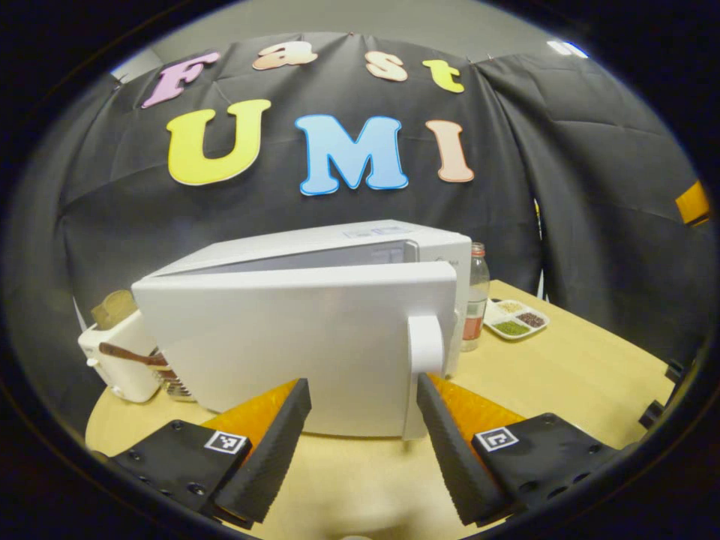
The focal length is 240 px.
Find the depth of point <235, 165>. 57 cm
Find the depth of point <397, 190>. 75 cm
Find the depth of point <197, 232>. 56 cm
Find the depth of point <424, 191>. 77 cm
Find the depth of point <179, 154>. 48 cm
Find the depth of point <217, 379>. 21 cm
